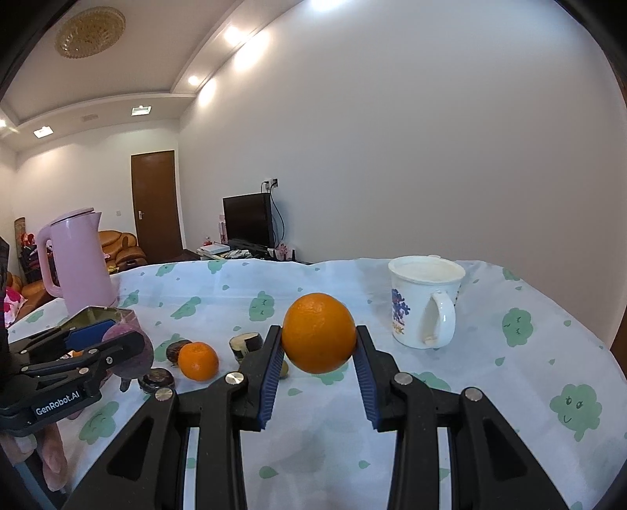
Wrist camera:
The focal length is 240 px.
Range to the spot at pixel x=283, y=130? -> 1642 mm.
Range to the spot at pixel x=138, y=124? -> 2866 mm.
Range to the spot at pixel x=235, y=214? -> 2131 mm.
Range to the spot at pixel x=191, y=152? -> 3050 mm.
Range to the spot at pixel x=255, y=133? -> 1881 mm.
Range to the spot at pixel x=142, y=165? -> 3161 mm.
